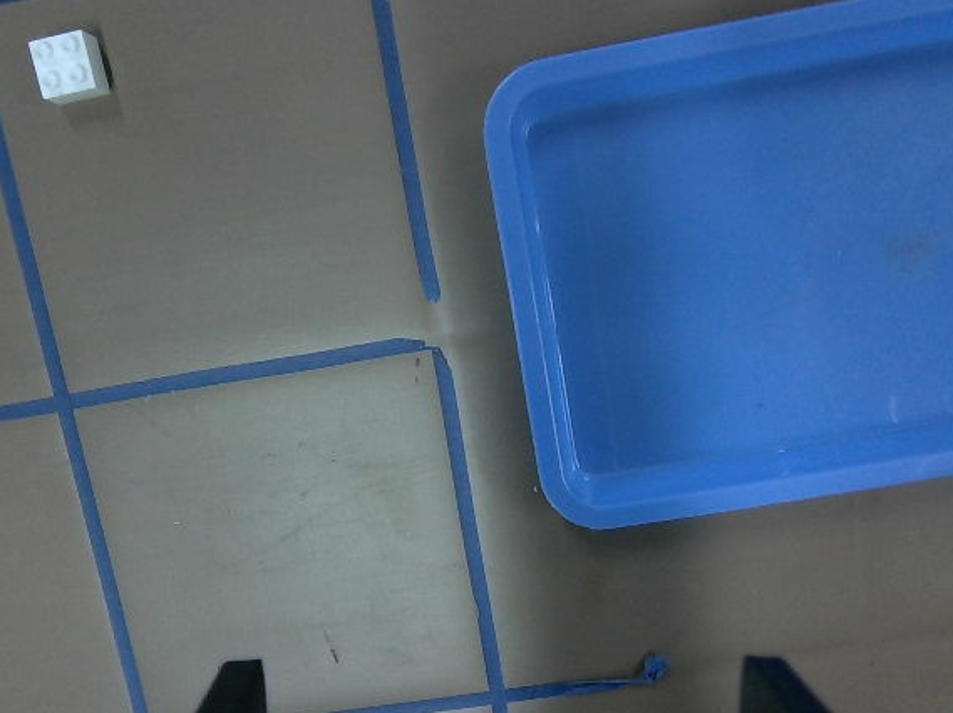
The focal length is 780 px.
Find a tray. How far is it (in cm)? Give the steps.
Location: (737, 201)
Edges: (725, 25), (799, 498)
Size in the image = √((799 − 725)² + (498 − 25)²) = 479 px
Physical size ≈ 26.4 cm
Depth = focal length × physical size / size in the image = 780 × 26.4 / 479 = 43.0 cm
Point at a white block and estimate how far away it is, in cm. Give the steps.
Location: (67, 62)
Edges: (37, 75), (101, 59)
Size in the image = √((101 − 37)² + (75 − 59)²) = 66 px
Physical size ≈ 3.6 cm
Depth = focal length × physical size / size in the image = 780 × 3.6 / 66 = 42.5 cm
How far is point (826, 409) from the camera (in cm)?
47.2
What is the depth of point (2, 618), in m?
0.521
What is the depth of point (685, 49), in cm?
40.7
